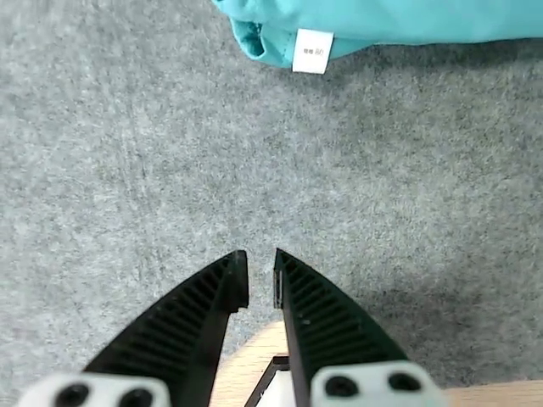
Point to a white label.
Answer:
(313, 50)

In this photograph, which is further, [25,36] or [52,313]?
[52,313]

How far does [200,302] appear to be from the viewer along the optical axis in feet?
0.35

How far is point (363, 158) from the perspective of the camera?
0.19 meters

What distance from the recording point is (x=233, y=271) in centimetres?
12.2

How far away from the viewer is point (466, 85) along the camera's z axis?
0.597 feet

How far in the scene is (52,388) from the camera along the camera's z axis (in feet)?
0.23

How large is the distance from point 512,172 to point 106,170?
0.21 metres

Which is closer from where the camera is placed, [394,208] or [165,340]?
[165,340]

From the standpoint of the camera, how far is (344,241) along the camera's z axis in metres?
0.21

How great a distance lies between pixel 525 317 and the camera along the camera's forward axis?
0.21 meters

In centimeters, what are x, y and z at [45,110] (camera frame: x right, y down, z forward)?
(-11.1, -4.6, 19.8)

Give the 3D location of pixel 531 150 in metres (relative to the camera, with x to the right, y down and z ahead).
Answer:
(0.131, -0.024, 0.188)

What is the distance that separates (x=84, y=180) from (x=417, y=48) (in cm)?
17.9

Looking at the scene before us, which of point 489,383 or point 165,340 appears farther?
point 489,383

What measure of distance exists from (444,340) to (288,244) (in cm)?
10.4

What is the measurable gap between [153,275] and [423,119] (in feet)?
0.54

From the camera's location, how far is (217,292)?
0.11 metres
